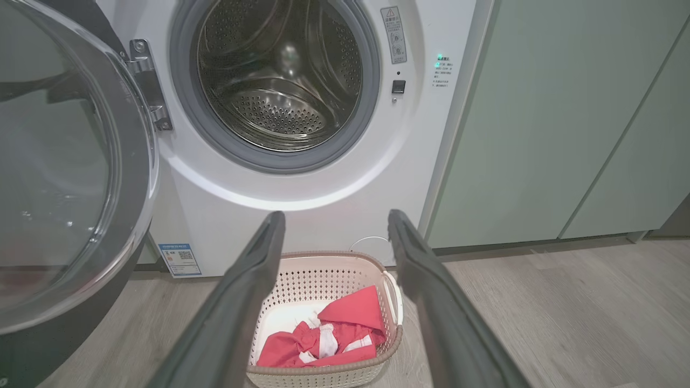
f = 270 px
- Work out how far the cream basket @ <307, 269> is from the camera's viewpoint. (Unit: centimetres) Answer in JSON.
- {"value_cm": 59.8}
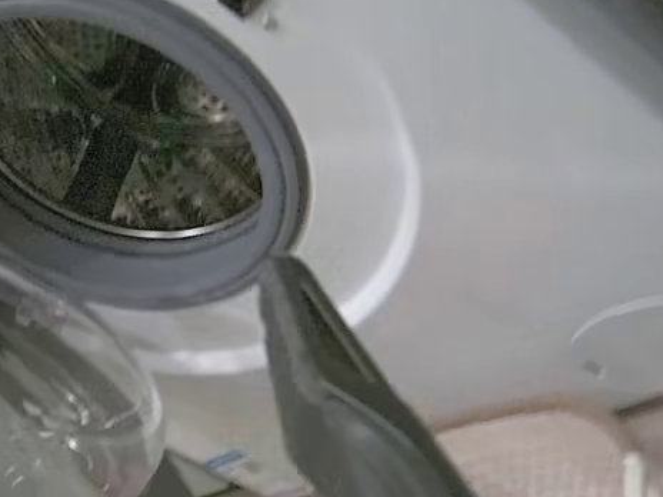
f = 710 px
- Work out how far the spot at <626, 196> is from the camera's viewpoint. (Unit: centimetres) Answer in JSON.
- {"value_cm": 47.9}
